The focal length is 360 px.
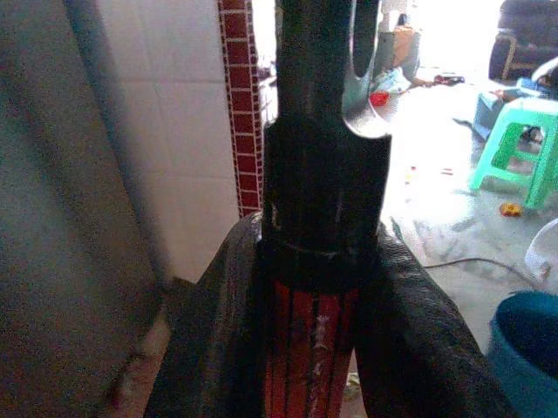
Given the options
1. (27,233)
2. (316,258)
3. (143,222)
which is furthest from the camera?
(143,222)

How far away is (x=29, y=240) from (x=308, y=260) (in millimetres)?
721

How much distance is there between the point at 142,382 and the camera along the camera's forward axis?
0.927 meters

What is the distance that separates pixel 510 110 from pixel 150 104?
1484 mm

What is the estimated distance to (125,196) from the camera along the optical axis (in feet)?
2.889

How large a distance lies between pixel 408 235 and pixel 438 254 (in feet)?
0.484

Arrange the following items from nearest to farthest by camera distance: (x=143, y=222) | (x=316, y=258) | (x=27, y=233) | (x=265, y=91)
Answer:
(x=316, y=258), (x=27, y=233), (x=265, y=91), (x=143, y=222)

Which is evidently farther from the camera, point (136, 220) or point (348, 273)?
point (136, 220)

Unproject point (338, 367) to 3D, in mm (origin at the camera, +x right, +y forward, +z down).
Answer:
(14, 84, 38)

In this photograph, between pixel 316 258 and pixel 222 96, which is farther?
pixel 222 96

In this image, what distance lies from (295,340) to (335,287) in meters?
0.015

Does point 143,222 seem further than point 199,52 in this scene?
Yes

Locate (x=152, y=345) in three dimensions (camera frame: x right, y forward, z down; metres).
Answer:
(-0.358, 0.982, 0.383)

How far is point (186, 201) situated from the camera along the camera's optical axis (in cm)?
94.0

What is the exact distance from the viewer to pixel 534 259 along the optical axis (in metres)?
1.199

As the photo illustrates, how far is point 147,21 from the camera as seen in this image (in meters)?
0.721

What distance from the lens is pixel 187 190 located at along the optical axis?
0.920m

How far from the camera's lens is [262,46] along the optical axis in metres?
0.726

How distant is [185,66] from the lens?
0.745 meters

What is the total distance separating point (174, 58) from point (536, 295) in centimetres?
99.5

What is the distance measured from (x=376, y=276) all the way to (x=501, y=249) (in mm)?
1515

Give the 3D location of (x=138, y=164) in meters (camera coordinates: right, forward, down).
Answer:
(-0.371, 0.921, -0.111)

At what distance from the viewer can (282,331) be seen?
0.073 m
